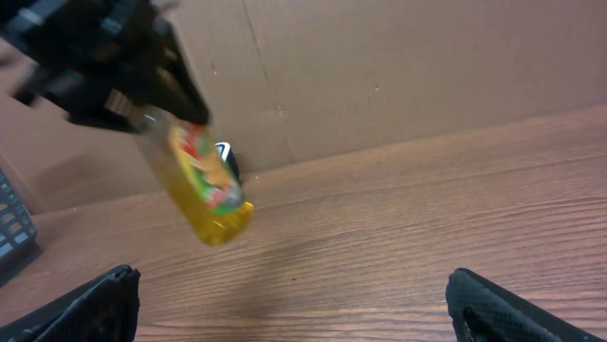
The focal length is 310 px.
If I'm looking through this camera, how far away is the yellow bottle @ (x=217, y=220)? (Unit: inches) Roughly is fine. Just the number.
10
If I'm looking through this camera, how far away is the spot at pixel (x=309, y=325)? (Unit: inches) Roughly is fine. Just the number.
12
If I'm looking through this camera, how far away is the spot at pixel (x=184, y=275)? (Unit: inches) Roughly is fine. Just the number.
17
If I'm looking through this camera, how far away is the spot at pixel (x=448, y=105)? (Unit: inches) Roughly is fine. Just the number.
22
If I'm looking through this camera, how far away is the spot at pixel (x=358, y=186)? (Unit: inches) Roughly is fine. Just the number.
20
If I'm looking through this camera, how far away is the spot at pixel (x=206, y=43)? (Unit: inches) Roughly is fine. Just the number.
23
